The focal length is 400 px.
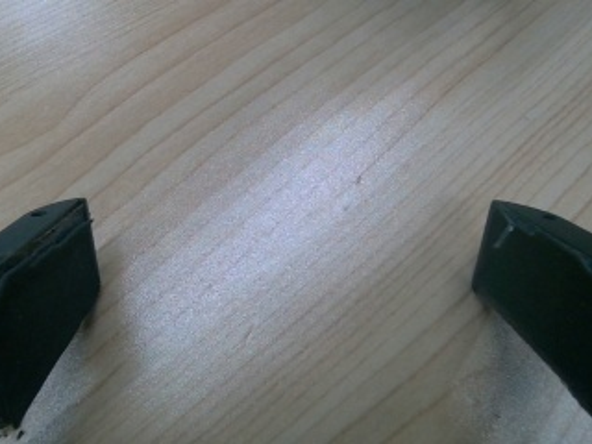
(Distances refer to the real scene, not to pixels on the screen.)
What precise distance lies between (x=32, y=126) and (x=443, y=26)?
0.133m

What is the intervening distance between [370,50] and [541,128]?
0.184 ft

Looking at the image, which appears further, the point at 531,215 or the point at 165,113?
the point at 165,113

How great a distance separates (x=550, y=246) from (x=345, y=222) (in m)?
0.046

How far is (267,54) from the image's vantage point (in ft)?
0.415

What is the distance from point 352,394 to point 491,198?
0.065 meters

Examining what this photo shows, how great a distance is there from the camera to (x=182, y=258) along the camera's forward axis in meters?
0.098

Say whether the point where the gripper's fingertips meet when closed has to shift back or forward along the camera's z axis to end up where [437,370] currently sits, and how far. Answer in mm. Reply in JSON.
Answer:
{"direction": "back", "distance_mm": 17}

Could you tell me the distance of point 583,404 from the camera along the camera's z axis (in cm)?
6.8

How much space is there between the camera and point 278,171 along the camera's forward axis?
0.111 m

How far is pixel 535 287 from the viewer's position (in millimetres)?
77

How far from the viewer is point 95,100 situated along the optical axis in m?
0.114

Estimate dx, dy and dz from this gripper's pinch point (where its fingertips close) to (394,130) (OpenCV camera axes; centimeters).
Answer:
(2.9, -2.9, 0.8)

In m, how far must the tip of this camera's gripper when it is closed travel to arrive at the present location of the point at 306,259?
0.013

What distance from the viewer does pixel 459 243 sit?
108 mm

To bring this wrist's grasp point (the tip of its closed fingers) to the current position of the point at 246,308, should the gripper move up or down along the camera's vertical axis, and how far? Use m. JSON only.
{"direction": "down", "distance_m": 0.019}

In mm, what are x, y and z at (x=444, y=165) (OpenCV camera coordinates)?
(41, -16, 116)

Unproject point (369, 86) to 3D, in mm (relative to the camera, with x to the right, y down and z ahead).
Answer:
(22, -42, 125)

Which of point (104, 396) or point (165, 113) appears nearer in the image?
point (104, 396)

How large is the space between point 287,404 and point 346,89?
0.090 metres

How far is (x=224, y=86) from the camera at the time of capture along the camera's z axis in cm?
12.0

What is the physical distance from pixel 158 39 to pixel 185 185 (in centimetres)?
5.4

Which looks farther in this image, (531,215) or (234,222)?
(234,222)

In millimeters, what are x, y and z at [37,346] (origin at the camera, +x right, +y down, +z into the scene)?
(-44, 21, 64)

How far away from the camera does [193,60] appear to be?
12.3cm
